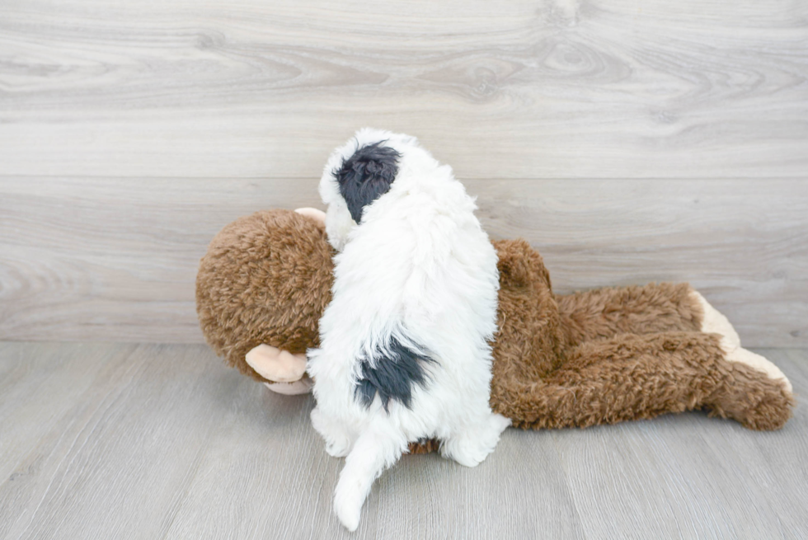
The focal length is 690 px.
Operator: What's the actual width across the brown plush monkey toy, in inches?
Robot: The brown plush monkey toy is roughly 8.1in across.
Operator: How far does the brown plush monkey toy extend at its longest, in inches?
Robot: From one end to the other, the brown plush monkey toy is roughly 22.1in.
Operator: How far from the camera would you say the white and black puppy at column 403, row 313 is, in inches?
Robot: From where the picture was taken, the white and black puppy at column 403, row 313 is about 21.6in away.
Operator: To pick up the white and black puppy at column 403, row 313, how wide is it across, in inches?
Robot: The white and black puppy at column 403, row 313 has a width of 5.6in.
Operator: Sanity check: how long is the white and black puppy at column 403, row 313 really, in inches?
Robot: Lengthwise, the white and black puppy at column 403, row 313 comes in at around 12.9in.
